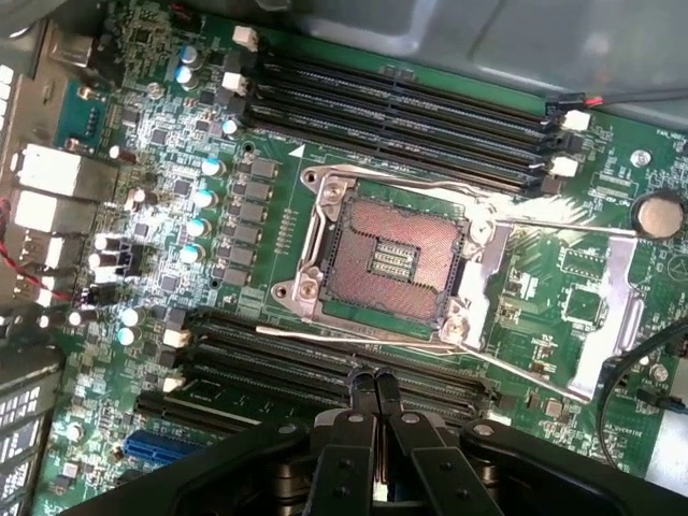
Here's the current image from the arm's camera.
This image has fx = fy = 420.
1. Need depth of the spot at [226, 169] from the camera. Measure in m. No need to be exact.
Approximately 0.20 m
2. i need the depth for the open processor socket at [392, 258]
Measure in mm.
Approximately 197 mm
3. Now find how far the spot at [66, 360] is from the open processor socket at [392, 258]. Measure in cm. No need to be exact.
Approximately 17 cm
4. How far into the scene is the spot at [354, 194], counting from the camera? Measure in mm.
Approximately 195 mm
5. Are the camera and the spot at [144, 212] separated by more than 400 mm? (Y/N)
N
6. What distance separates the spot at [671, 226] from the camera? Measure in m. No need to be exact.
Approximately 0.19 m
